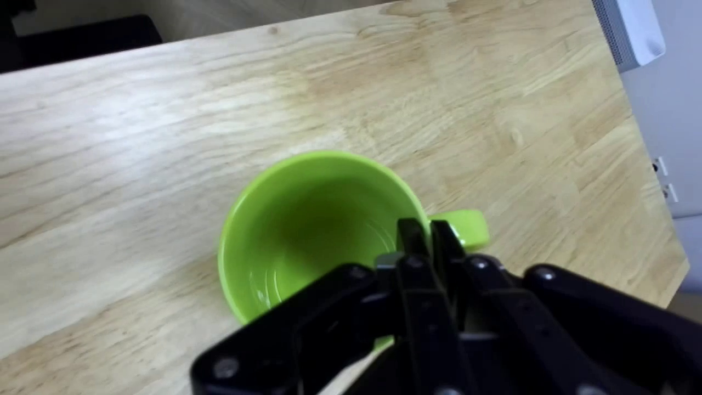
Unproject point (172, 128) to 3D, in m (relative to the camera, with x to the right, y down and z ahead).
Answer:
(-0.118, -0.047, 0.263)

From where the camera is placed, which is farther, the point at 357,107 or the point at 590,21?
the point at 590,21

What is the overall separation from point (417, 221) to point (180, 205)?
16.6 centimetres

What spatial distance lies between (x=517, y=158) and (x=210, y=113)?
13.34 inches

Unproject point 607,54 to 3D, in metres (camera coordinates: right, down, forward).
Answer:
(0.395, -0.226, 0.625)

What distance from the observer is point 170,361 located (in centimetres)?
24.1

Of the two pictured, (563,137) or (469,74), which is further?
(563,137)

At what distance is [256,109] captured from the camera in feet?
0.974

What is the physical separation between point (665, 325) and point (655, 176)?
691 mm

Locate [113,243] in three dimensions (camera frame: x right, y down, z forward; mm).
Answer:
(-140, 26, 235)

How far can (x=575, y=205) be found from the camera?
50.9 centimetres

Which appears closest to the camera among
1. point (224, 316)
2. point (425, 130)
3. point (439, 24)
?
point (224, 316)

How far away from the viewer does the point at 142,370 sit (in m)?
0.233

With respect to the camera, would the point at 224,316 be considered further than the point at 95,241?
Yes

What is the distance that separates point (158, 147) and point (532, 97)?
429mm

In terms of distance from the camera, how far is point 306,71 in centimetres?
32.5

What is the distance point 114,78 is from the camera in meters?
0.250

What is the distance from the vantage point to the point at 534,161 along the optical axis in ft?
1.559

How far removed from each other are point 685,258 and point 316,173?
746 millimetres

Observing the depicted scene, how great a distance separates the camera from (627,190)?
0.591 m

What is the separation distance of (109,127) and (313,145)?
0.453ft

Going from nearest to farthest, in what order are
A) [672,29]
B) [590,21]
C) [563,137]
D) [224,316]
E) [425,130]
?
[224,316] < [425,130] < [563,137] < [590,21] < [672,29]

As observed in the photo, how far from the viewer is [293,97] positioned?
0.315 meters
